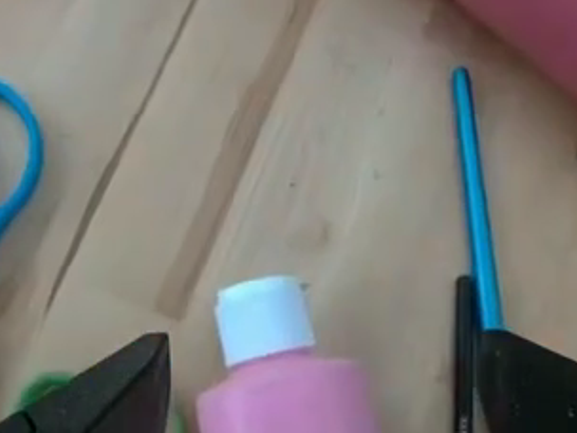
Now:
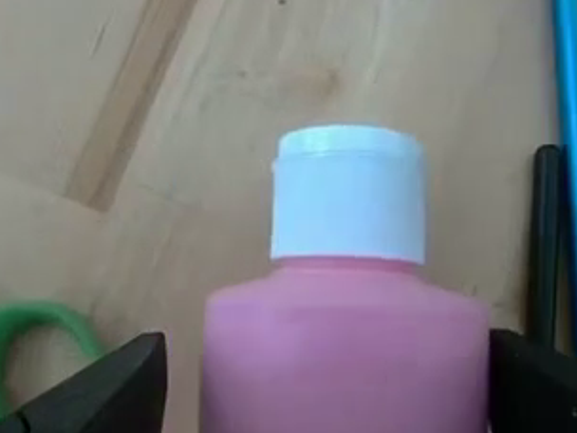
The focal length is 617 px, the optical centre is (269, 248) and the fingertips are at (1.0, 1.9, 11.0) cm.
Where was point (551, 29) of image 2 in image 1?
[463, 199]
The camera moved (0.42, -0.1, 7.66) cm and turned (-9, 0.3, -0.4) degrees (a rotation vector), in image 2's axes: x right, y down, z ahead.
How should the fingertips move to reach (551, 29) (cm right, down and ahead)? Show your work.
Match in image 1: (463, 199)
Lens distortion: small
With the camera's turn undone = (463, 199) rotated by (9, -0.3, 0.4) degrees = (465, 101)
Shift in x = 465 - 551 = -86 px
Pixels from centre = 465 - 269 = 196 px
Depth = (focal length · move right - pixels from centre · move ahead) / shift = (617 · 0.42 - 196 · 7.66) / (-86) = (259.14 - 1501.36) / (-86) = -1242.22 / (-86) = 14.4 cm
Right of the camera = (x - centre x) · depth / focal length = (551 - 269) · 14.4 / 617 = 6.6 cm
Down from the camera = (y - centre y) · depth / focal length = (29 - 248) · 14.4 / 617 = -5.1 cm
From the fingertips = (right, down, depth) - fingertips = (6.6, -5.1, 14.4) - (1.0, 1.9, 11.0) = (5.6, -7.0, 3.4) cm
Between the fingers? no
